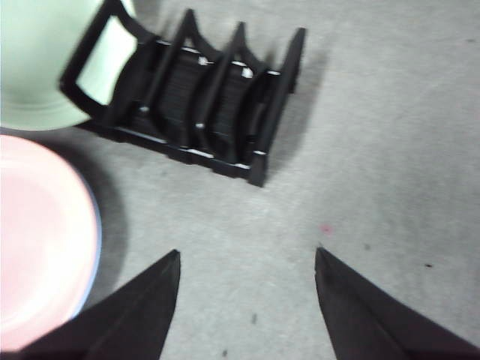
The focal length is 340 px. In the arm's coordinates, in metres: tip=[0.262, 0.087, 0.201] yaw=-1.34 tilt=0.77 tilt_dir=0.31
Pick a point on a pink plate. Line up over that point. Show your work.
Pink plate: at (50, 221)
Spot straight below the gripper: (261, 294)
Error right in the image ≈ -0.187 m
Error up in the image ≈ 0.059 m
Image right, in the arm's axes = (cos(yaw), sin(yaw)) = (cos(-1.34), sin(-1.34)) = (0.229, -0.973)
Image up, in the arm's axes = (-sin(yaw), cos(yaw)) = (0.973, 0.229)
Move = error right × image right + error up × image up = -0.187 × (0.229, -0.973) + 0.059 × (0.973, 0.229) = (0.015, 0.195) m
Goal = tip + move = (0.262, 0.087) + (0.015, 0.195) = (0.277, 0.282) m
Length of the move = √(0.015² + 0.195²) = 0.196 m
Lined up before moving (within 0.02 m)? 0.196 ≥ 0.02, so no
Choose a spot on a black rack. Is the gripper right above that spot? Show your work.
Black rack: at (227, 112)
Spot straight below the gripper: (261, 294)
Error right in the image ≈ -0.031 m
Error up in the image ≈ 0.167 m
Image right, in the arm's axes = (cos(yaw), sin(yaw)) = (cos(-1.34), sin(-1.34)) = (0.229, -0.973)
Image up, in the arm's axes = (-sin(yaw), cos(yaw)) = (0.973, 0.229)
Move = error right × image right + error up × image up = -0.031 × (0.229, -0.973) + 0.167 × (0.973, 0.229) = (0.155, 0.068) m
Goal = tip + move = (0.262, 0.087) + (0.155, 0.068) = (0.417, 0.155) m
Length of the move = √(0.155² + 0.068²) = 0.169 m
Lined up (within 0.02 m)? 0.169 ≥ 0.02, so no
